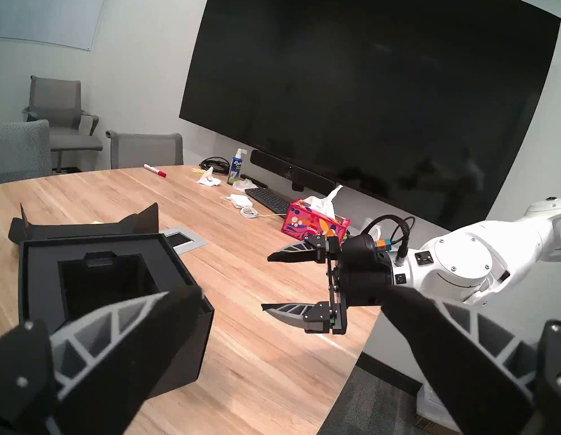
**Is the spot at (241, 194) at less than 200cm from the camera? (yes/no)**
Yes

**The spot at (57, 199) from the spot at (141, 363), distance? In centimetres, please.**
Approximately 93.8cm

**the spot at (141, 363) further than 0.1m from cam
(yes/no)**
No

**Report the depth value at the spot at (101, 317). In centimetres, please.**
Approximately 7.4cm

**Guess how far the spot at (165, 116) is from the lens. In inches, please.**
Approximately 71.9in

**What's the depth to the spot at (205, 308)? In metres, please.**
Approximately 0.372m

